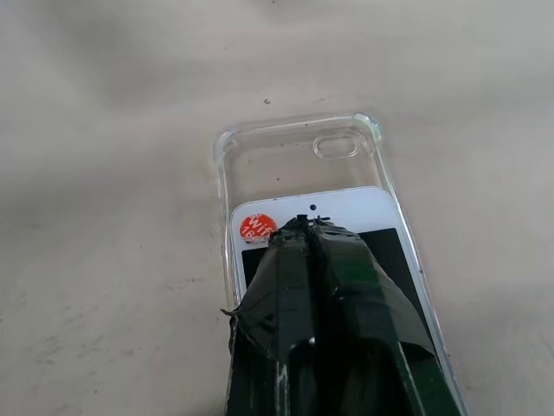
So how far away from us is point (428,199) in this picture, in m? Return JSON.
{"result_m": 0.113}
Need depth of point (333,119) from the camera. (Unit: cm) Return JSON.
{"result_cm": 12.1}
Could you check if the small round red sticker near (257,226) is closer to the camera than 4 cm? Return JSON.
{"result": false}
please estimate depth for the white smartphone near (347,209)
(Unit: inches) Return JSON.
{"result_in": 4.2}
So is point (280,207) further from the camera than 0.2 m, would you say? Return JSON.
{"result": false}
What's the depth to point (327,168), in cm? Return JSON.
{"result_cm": 11.6}
